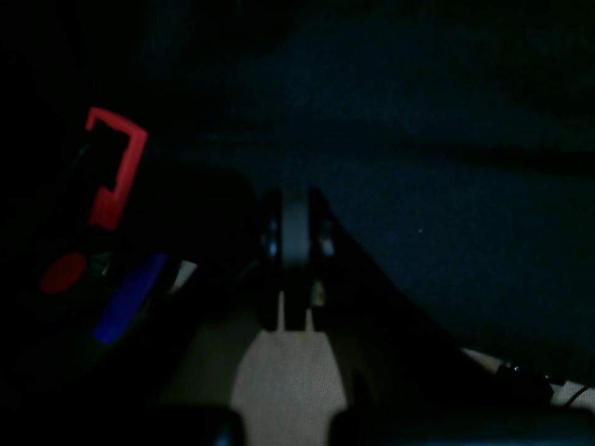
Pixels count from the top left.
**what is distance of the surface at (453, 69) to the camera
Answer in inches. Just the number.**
4.5

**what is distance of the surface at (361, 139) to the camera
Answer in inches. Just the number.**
5.0

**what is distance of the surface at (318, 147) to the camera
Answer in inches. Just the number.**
5.2

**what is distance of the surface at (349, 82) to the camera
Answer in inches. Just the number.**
4.9

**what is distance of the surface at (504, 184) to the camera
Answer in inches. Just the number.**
4.5

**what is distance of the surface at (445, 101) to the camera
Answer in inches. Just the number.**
4.6

